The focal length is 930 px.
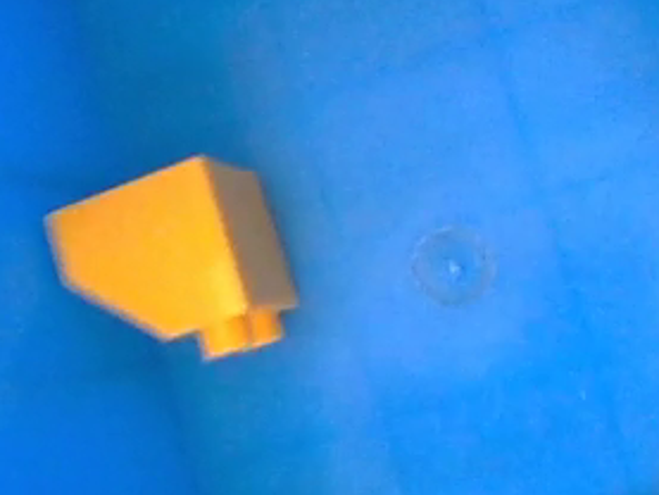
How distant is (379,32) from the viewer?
0.19 m

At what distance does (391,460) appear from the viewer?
7.32 inches

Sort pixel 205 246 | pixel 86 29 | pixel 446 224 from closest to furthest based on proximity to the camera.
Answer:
pixel 205 246, pixel 446 224, pixel 86 29

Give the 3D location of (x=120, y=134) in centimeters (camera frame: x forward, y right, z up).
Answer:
(20.2, -4.5, 2.5)

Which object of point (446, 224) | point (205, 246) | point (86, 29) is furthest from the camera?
point (86, 29)

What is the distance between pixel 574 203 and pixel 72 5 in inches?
4.57

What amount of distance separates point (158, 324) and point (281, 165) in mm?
45

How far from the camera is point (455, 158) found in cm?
18.4

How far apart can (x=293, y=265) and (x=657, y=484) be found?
0.270 ft

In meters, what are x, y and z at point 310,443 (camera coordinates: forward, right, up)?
(0.190, -0.004, -0.040)

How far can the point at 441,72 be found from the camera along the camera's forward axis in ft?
0.61

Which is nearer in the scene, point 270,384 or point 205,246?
point 205,246

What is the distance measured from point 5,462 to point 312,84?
93 millimetres

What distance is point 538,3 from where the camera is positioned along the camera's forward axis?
0.594ft

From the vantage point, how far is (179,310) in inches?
6.51

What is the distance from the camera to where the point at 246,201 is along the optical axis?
0.18 metres

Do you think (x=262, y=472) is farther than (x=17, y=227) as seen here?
Yes

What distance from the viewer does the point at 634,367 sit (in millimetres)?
175

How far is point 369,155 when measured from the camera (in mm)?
189

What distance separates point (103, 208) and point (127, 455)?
47 millimetres

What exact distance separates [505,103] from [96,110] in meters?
0.09

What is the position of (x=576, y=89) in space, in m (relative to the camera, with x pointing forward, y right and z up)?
(0.179, 0.048, 0.031)

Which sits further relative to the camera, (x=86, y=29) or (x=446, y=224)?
(x=86, y=29)
